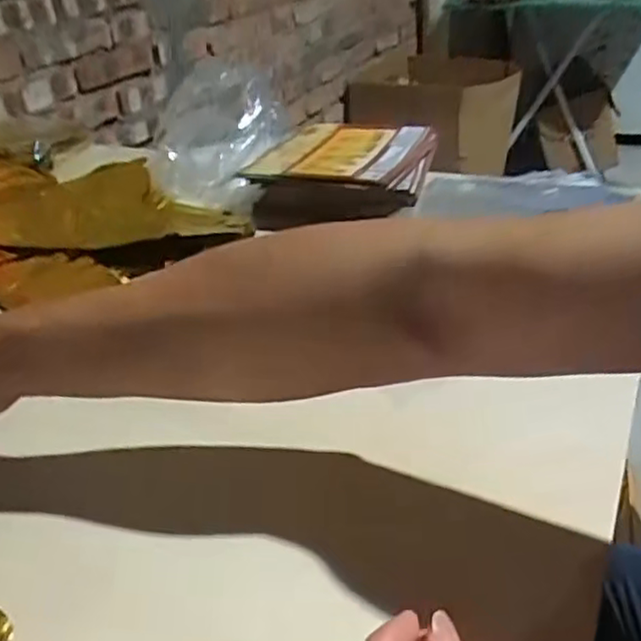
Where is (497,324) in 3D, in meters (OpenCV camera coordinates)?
(0.080, 0.003, 0.303)

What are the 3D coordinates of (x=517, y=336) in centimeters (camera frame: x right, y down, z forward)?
(8.9, 0.8, 30.2)

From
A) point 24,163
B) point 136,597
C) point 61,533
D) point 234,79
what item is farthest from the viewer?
point 24,163

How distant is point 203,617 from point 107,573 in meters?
0.06

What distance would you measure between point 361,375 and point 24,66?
119.7cm

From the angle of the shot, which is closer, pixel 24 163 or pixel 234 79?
pixel 234 79

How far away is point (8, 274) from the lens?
697mm

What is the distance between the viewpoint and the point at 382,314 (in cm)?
31.9

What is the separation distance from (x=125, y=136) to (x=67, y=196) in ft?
2.07

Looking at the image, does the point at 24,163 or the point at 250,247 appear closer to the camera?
the point at 250,247

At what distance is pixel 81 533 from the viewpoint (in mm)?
381

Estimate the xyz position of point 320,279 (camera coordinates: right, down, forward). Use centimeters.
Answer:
(0.0, -1.9, 32.2)

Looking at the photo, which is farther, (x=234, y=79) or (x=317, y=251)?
(x=234, y=79)

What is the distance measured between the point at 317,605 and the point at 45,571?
15.4 centimetres

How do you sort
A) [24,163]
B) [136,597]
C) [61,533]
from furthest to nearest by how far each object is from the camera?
[24,163] > [61,533] > [136,597]

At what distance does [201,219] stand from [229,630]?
20.68 inches

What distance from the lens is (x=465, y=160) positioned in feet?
7.52

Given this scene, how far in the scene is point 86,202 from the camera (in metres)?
0.90

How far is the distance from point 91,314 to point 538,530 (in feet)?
0.89

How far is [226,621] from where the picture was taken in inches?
12.84

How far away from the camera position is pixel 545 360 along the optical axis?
30.3cm

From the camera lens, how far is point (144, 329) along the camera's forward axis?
35.1 cm

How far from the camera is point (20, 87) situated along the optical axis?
1.26m
